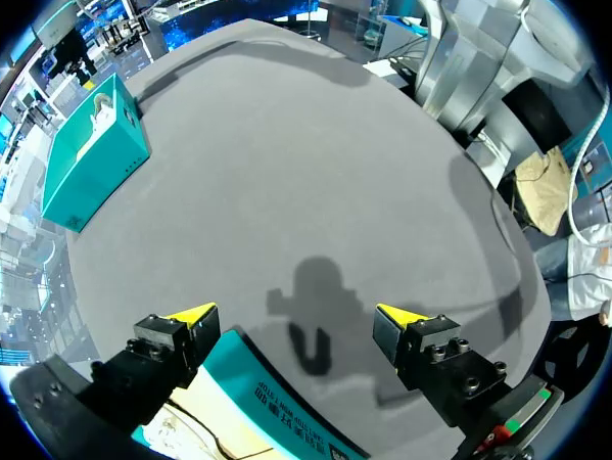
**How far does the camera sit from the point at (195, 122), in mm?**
Approx. 402 mm.

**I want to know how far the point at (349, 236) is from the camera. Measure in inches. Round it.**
Approx. 13 in.

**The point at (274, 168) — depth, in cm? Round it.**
Approx. 37 cm.

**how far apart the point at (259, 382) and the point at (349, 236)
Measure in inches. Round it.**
Approx. 10 in.

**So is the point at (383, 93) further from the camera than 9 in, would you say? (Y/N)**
Y.

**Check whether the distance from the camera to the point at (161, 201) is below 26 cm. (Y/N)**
N.

